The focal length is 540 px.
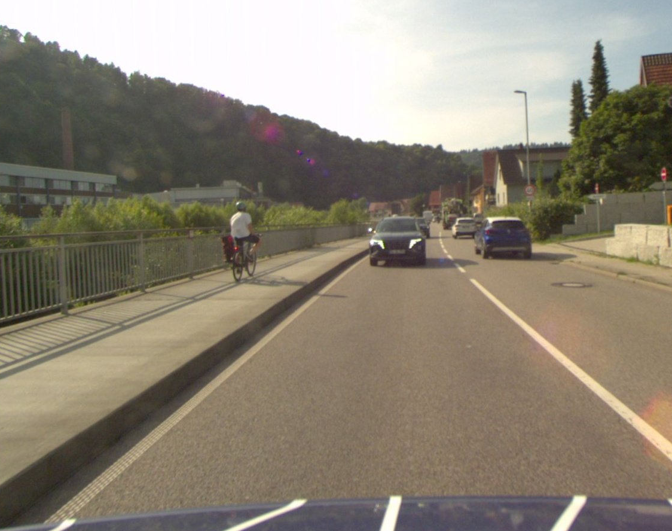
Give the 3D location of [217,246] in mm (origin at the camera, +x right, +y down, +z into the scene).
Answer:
(-3135, -566, 15271)

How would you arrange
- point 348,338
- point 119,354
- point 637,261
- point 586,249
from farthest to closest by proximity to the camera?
point 586,249 → point 637,261 → point 348,338 → point 119,354

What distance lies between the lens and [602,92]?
4603 centimetres

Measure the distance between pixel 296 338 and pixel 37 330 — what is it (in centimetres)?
366

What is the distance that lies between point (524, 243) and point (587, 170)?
44.4 ft

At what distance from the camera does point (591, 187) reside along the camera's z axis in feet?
92.7

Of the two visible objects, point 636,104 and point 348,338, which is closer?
point 348,338

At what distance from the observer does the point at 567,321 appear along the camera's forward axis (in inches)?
333

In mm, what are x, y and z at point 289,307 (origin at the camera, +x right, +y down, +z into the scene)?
(-786, 749, 10160)

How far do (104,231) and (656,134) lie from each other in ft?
159

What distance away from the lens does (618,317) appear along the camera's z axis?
870 cm

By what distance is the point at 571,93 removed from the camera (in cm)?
5027

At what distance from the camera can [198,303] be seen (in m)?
10.5

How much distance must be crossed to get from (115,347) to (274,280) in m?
6.94

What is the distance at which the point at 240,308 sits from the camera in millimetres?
9749

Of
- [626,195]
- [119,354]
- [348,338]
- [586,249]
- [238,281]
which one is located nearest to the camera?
[119,354]

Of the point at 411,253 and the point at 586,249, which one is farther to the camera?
the point at 586,249

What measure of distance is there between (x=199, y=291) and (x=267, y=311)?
11.1 feet

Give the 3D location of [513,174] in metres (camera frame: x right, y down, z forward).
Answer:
(20.60, -10.42, 60.27)

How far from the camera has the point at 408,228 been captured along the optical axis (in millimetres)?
20310

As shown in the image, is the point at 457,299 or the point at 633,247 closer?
the point at 457,299

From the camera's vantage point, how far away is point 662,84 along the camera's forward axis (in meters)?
30.7

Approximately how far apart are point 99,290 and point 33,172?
81891 mm
